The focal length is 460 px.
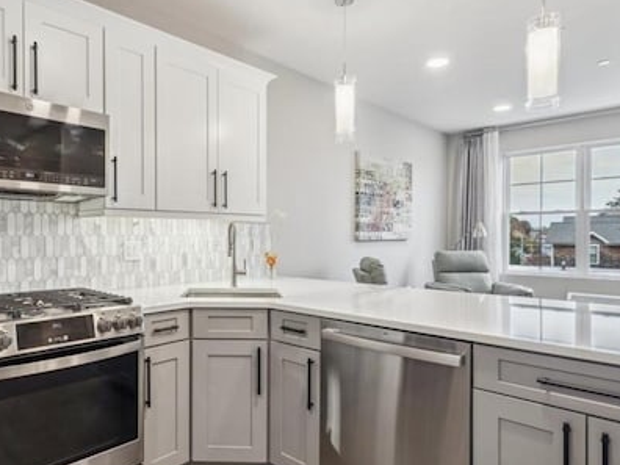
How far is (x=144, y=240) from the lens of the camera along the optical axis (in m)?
2.70

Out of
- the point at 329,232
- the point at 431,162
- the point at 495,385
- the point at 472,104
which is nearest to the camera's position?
the point at 495,385

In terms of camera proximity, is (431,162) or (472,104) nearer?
(472,104)

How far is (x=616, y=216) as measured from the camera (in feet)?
20.1

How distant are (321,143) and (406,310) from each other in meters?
2.56

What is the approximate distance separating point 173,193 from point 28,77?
92 cm

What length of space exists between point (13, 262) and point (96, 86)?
0.96 meters

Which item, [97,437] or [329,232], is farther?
[329,232]

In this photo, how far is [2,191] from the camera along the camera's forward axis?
1857mm

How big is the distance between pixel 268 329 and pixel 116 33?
1683 millimetres

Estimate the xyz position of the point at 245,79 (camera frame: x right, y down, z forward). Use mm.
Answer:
(-434, -994, 2966)

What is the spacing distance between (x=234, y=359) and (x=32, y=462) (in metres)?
1.02

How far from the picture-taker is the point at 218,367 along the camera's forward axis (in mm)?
2289

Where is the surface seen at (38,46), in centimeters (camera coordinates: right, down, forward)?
(-120, -83, 187)

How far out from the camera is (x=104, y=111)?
7.03ft

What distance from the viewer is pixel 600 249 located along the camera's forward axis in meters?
6.20

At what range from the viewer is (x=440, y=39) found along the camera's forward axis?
361 centimetres

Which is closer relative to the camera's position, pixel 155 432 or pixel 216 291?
pixel 155 432

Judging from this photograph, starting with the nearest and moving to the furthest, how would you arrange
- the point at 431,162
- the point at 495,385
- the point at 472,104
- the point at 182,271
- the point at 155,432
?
1. the point at 495,385
2. the point at 155,432
3. the point at 182,271
4. the point at 472,104
5. the point at 431,162

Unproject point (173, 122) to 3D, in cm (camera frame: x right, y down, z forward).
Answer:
(-78, -62, 250)

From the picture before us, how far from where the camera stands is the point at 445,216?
6.93 meters

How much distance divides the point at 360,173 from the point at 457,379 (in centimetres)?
343

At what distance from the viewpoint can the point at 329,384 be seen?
2.10 metres
